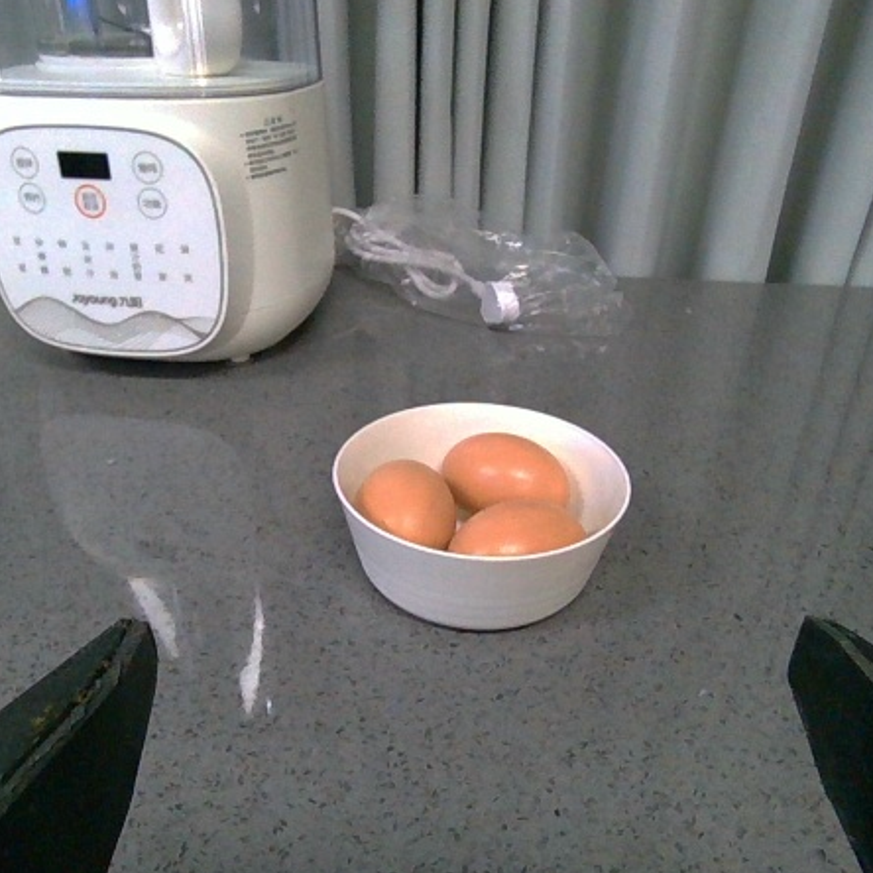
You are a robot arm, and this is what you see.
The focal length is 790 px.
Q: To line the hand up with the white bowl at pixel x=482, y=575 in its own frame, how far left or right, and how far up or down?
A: Move the gripper 0.9in right and 3.9in down.
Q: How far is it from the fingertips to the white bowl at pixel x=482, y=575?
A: It measures 6.9in.
